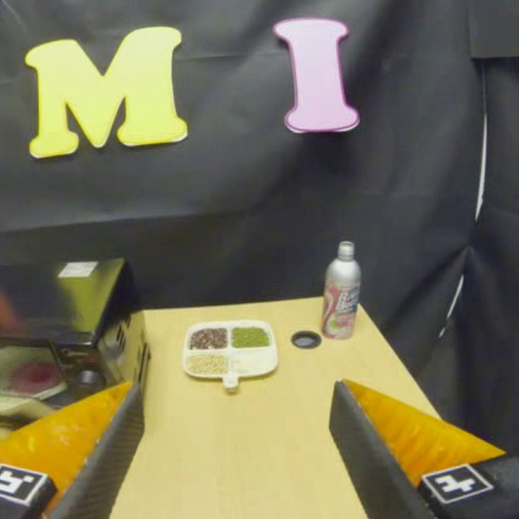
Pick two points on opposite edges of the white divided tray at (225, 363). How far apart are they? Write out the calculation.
Real size ≈ 15.9 cm
Edge pixels: (182, 357), (276, 354)
Size in pixels = √((276 - 182)² + (357 - 354)²) = 94 px
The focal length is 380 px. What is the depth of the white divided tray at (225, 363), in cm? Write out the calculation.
Distance from the camera = focal length × real size / size in pixels = 380 × 15.9 / 94 = 64.3 cm
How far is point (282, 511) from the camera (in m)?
0.319
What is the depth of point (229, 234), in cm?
78.7
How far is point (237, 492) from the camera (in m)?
0.353
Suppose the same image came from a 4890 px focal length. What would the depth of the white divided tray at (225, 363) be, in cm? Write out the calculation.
Distance from the camera = focal length × real size / size in pixels = 4890 × 15.9 / 94 = 827.1 cm
